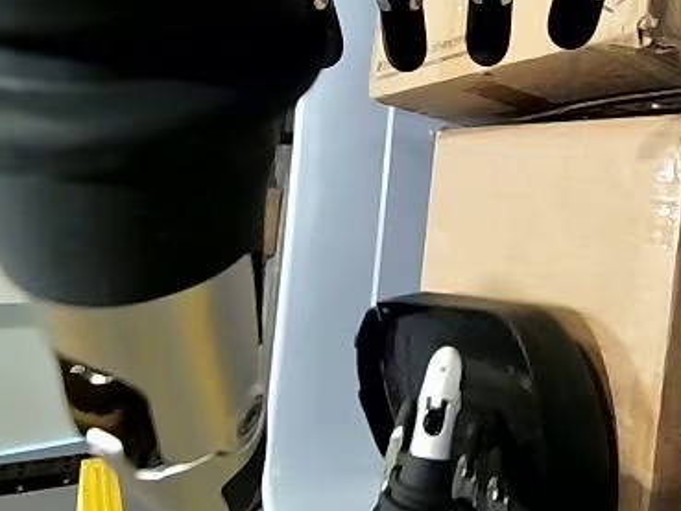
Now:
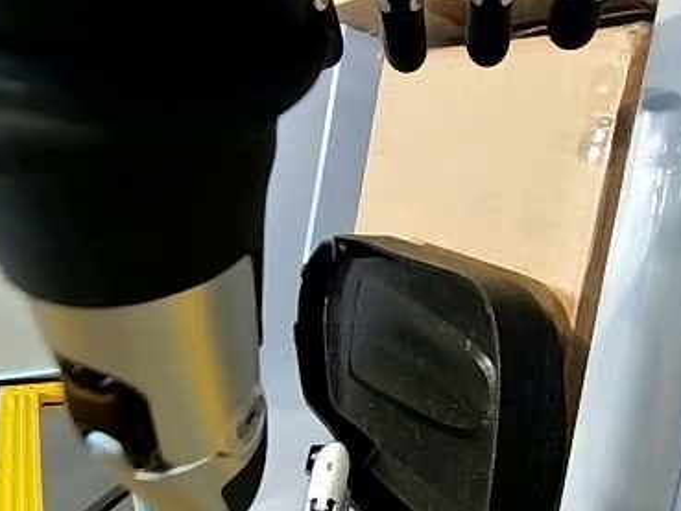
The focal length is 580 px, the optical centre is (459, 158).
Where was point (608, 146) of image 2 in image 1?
[677, 226]
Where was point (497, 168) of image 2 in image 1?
[560, 247]
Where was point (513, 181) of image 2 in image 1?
[578, 260]
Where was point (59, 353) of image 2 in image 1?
on the gripper
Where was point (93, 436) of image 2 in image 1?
on the gripper
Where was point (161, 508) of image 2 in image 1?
on the gripper
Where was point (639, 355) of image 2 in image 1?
out of view
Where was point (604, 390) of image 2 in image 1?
out of view
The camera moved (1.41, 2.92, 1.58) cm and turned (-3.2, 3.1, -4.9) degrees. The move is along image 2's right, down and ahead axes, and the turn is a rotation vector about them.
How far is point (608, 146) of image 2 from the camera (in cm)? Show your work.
Match in image 1: (677, 226)
Lens distortion: small
Corrected for the turn = (677, 226) rotated by (3.2, -3.1, 4.9) degrees = (636, 209)
Disparity in y = 209 - 146 = 63 px
Pixels from centre = 209 - 158 = 51 px
Depth = (focal length × move down - pixels from centre × move ahead) / disparity = (580 × 2.92 - 51 × 1.58) / 63 = (1693.6 - 80.58) / 63 = 1613.02 / 63 = 25.6 cm
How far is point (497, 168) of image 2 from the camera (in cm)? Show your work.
Match in image 1: (560, 247)
Lens distortion: small
Corrected for the turn = (560, 247) rotated by (3.2, -3.1, 4.9) degrees = (521, 220)
Disparity in y = 220 - 168 = 52 px
Pixels from centre = 220 - 158 = 62 px
Depth = (focal length × move down - pixels from centre × move ahead) / disparity = (580 × 2.92 - 62 × 1.58) / 52 = (1693.6 - 97.96) / 52 = 1595.64 / 52 = 30.7 cm
